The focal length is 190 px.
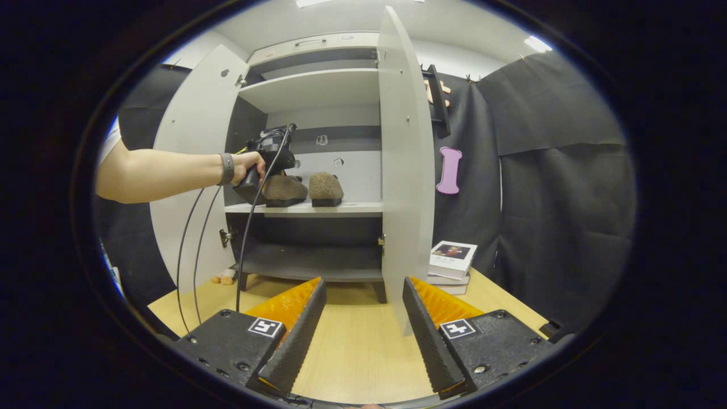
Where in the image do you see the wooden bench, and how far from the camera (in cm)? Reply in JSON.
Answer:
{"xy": [357, 346], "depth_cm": 27.9}

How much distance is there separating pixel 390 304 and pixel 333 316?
162 millimetres

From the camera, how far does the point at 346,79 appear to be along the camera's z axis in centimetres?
42.9

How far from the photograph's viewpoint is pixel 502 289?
413 mm

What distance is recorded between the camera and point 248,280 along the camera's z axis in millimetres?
523

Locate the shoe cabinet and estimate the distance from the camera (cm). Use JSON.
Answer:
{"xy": [309, 91], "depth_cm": 48.5}

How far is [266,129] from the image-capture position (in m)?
0.637

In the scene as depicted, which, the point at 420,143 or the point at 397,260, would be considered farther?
the point at 397,260

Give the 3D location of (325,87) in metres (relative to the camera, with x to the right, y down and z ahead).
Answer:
(-0.131, -0.461, 0.467)

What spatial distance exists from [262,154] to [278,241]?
451 mm

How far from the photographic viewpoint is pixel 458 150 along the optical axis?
89.0 centimetres

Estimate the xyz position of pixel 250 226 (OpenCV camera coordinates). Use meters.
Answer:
(-0.408, 0.074, 0.560)

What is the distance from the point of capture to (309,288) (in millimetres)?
125

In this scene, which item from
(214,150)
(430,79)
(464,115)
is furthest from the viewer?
(464,115)

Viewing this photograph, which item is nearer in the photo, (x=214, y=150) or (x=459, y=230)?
(x=214, y=150)

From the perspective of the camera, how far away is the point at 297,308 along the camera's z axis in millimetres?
95

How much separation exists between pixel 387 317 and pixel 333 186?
391 millimetres

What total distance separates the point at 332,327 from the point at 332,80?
785mm

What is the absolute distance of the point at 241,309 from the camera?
351mm
